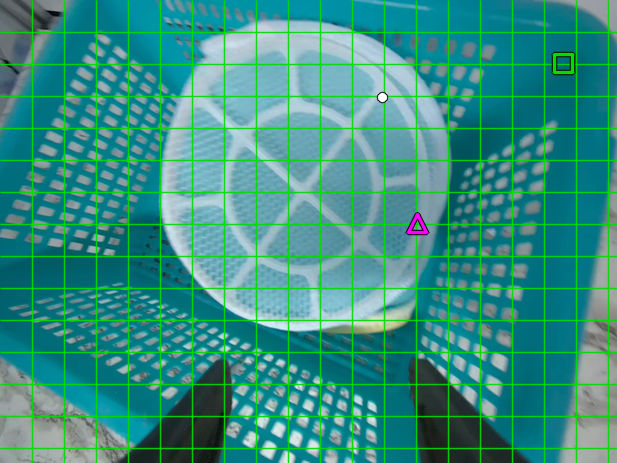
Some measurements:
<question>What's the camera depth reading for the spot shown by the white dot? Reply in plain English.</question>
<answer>Relative to the camera, the spot shown by the white dot sits at a depth of 14.8 centimetres.</answer>
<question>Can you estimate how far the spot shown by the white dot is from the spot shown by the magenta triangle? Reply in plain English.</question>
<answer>The spot shown by the magenta triangle and the spot shown by the white dot are 7.3 centimetres apart.</answer>
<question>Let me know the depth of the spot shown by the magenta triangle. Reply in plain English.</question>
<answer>The spot shown by the magenta triangle sits 16.0 centimetres from the camera.</answer>
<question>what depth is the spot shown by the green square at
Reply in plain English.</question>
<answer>The picture puts the spot shown by the green square at a depth of 13.6 centimetres.</answer>
